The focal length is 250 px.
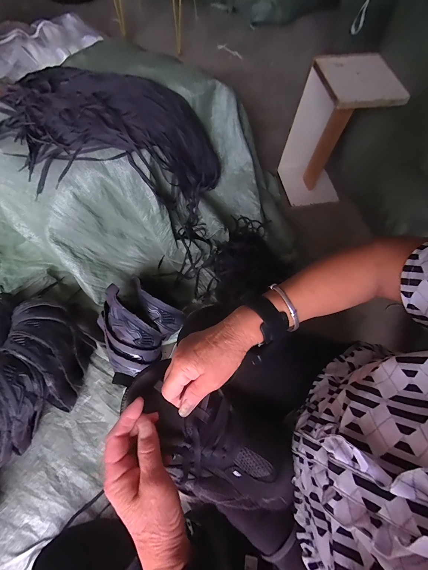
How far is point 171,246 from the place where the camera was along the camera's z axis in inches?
34.46

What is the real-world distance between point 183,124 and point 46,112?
0.348 m

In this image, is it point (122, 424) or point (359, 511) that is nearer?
point (359, 511)

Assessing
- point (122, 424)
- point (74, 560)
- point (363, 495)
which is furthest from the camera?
point (74, 560)

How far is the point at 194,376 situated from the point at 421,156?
36.95 inches

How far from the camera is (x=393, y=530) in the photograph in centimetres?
18.0

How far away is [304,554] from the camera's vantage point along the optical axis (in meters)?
0.300

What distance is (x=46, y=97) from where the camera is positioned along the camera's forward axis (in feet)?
2.237

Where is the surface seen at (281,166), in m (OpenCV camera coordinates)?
(0.302, -0.527, 1.131)

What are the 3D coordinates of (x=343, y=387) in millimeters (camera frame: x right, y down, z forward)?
(143, 114, 282)

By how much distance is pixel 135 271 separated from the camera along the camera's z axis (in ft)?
2.789

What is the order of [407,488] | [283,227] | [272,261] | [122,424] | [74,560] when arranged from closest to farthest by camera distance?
[407,488] < [122,424] < [74,560] < [272,261] < [283,227]

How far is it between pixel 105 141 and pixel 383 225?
41.18 inches

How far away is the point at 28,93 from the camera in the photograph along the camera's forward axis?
67.8 cm

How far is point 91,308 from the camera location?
796 mm

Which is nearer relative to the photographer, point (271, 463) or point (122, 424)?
point (122, 424)

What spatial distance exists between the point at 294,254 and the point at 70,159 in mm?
698

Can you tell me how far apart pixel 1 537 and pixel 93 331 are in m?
0.490

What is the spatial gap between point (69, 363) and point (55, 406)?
13.9cm

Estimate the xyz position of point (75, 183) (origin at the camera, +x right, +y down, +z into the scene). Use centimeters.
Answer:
(-35.6, -26.2, 65.3)

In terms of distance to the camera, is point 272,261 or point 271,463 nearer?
point 271,463

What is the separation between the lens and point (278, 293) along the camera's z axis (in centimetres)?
30.5

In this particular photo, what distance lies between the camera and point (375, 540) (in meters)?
0.179
